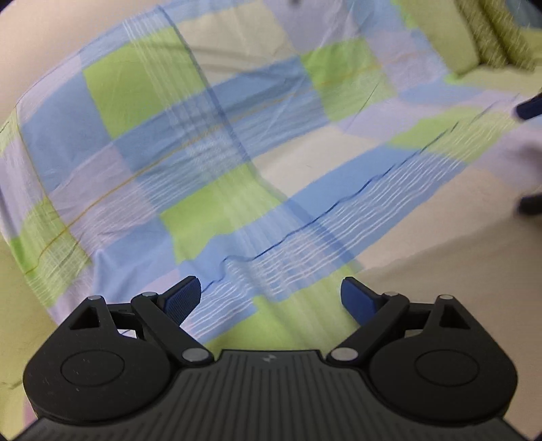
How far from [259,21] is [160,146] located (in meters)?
0.288

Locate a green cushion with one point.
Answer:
(488, 37)

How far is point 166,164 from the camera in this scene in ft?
1.276

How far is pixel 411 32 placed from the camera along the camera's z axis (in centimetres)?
42.8

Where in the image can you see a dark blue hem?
(339, 204)

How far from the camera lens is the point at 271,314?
0.183 meters

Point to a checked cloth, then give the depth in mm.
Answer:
[210,142], 403 mm

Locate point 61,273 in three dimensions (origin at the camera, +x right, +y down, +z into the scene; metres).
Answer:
(-0.382, 0.090, 0.337)

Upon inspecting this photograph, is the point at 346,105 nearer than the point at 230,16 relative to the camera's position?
No

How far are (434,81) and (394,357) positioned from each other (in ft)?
2.186

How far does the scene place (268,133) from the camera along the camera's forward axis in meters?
0.429

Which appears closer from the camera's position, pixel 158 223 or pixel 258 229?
pixel 258 229

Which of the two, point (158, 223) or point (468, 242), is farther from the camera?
point (158, 223)

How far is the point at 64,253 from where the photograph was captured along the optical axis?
0.343m

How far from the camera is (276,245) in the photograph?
0.264 meters

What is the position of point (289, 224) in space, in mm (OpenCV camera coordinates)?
(19, 1, 286)

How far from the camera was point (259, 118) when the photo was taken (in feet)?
1.367

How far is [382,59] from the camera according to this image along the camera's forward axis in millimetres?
440

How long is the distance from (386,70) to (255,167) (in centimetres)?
36.9

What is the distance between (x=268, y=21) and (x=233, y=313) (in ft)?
1.548
